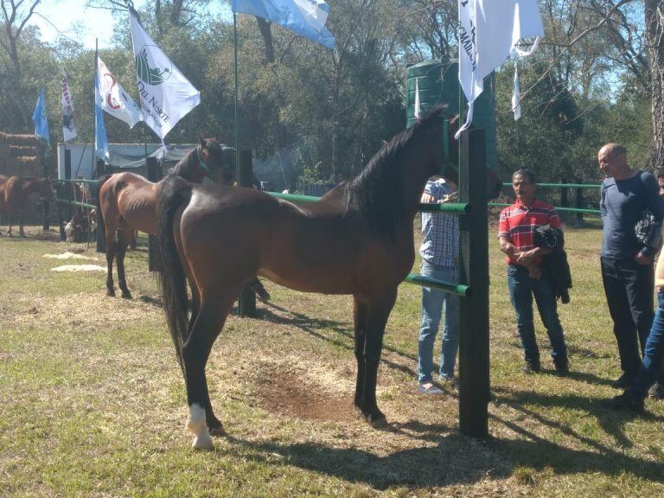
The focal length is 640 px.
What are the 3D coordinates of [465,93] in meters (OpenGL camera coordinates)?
(0.79, 0.91, -3.79)

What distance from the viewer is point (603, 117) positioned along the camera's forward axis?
87.4ft

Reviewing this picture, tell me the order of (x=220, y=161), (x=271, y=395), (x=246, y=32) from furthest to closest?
(x=246, y=32) > (x=220, y=161) > (x=271, y=395)

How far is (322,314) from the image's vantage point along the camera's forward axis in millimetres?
8039

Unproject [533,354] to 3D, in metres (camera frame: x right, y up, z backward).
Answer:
(1.74, -0.92, -5.57)

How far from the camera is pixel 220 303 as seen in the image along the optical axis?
4.03 metres

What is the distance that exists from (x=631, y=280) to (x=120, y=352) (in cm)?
452

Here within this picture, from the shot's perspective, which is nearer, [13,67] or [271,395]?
[271,395]

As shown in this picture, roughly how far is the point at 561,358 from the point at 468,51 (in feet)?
9.71

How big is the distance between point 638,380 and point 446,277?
1528 millimetres

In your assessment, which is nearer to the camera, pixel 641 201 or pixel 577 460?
pixel 577 460

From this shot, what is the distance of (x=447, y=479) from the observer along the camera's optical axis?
3.50 metres

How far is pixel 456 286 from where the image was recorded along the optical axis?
4.03 metres

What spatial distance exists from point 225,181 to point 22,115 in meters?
31.9

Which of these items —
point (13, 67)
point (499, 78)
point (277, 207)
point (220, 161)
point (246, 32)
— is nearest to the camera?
point (277, 207)

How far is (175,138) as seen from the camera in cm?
2973

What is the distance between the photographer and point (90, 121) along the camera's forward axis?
31.4 meters

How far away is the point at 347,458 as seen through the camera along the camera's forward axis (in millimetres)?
3775

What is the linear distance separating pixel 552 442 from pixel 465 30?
2580 mm

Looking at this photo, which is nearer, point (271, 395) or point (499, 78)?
point (271, 395)

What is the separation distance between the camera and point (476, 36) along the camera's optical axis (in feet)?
12.3

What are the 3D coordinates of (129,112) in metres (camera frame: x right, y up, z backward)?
(-3.80, 2.55, -12.05)

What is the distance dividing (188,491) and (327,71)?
25810 millimetres
